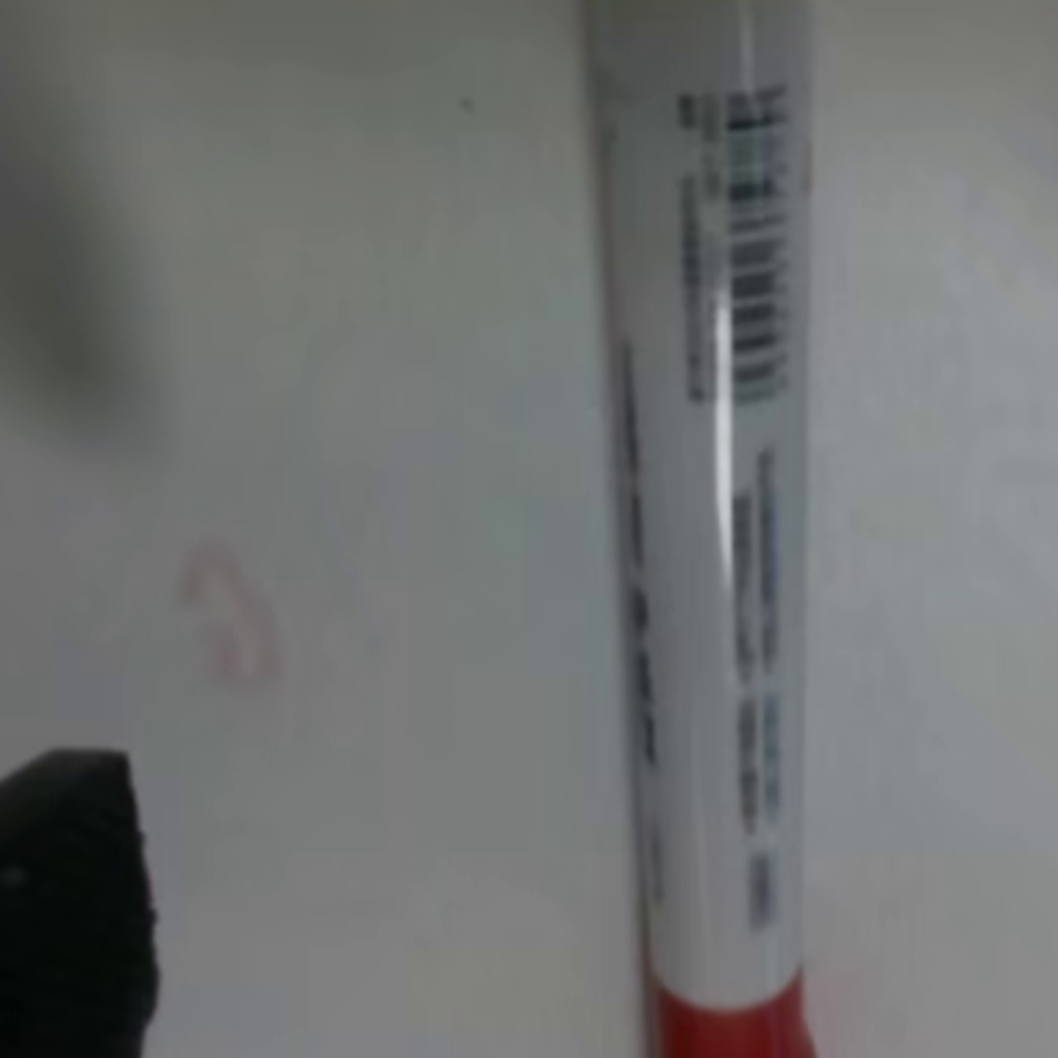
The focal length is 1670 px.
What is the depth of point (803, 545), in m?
0.147
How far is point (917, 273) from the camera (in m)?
0.137
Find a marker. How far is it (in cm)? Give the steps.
Location: (712, 481)
Edge pixels: (613, 477), (805, 471)
Span in the image = sqrt((805 - 613)**2 + (477 - 471)**2) = 192 px
Real span ~ 1.6 cm
Depth = focal length * real span / span in the image = 1670 * 1.6 / 192 = 13.9 cm
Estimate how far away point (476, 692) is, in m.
0.154
